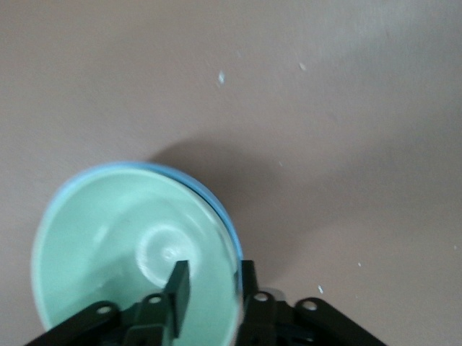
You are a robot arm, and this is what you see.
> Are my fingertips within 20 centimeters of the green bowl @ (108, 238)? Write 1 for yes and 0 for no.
1
